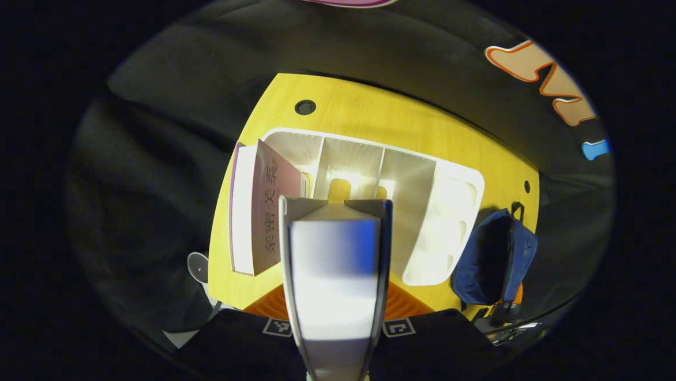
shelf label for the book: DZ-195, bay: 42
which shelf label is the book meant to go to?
shelf label DZ-195
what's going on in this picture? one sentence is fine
a gripper with something white and blue in front of it is over a yellow table, where there's a white compartment holder, a pinkish book with chinese characters and a dark blue bag.
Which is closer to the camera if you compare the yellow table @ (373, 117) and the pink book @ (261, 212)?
pink book
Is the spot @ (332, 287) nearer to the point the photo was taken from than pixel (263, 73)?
yes
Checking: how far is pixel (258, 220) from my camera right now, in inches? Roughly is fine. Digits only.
7
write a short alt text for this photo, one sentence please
fisheye view of a gripper over a yellow table with a white divided holder and a book beside it.
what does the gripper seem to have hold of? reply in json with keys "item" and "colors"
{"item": "upright object with a glossy face and dark edges", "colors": ["white", "blue"]}
